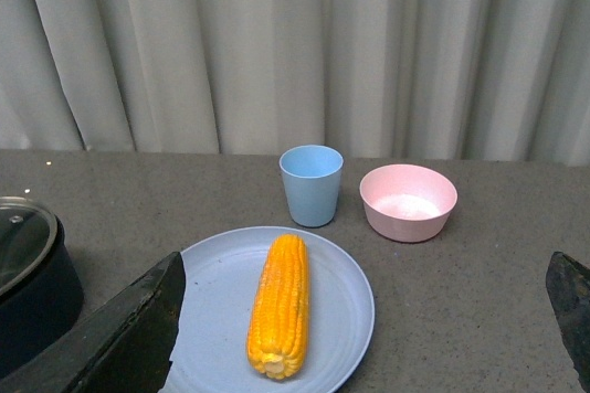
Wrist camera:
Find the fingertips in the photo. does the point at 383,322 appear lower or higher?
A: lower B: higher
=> A
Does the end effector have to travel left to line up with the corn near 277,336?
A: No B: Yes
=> B
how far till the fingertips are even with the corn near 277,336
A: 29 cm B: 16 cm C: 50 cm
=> B
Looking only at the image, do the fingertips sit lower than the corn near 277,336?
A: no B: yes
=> A
